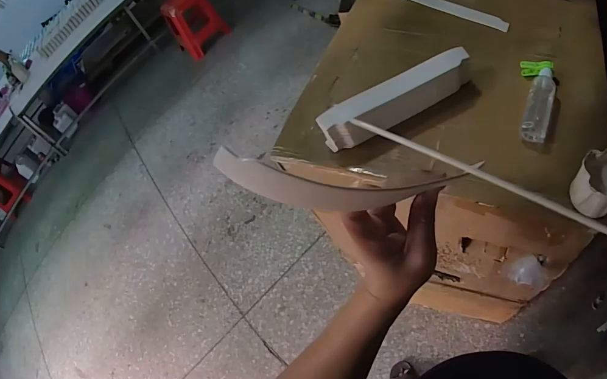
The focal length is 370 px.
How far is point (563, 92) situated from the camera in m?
0.456

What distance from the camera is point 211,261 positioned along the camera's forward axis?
168.9 cm

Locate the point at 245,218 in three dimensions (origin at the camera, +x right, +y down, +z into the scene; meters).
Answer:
(-0.271, 0.135, 1.727)

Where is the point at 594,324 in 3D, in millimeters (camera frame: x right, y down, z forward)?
(929, 465, 889)

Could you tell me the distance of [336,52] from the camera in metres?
0.645

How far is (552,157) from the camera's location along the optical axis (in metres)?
0.427

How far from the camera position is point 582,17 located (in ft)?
1.663

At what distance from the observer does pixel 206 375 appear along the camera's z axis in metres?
1.437

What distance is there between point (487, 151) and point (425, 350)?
980 mm

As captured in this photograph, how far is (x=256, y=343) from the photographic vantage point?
144.0 cm

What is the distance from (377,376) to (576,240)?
1026mm

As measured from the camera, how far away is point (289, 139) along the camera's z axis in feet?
1.900

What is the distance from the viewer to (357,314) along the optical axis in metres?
0.342

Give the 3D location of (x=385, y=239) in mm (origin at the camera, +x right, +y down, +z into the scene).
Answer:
(67, 42, 303)
